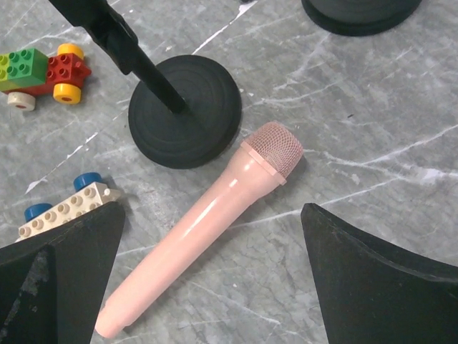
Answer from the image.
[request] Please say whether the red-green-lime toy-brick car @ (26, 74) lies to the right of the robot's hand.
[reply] nope
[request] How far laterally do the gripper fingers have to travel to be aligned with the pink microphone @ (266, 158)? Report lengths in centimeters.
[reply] It comes to 3.9 centimeters to the right.
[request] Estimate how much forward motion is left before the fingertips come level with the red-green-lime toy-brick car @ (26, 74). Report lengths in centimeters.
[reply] 19.8 centimeters ahead.
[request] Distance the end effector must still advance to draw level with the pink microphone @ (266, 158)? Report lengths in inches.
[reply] Estimated 3.0 inches.
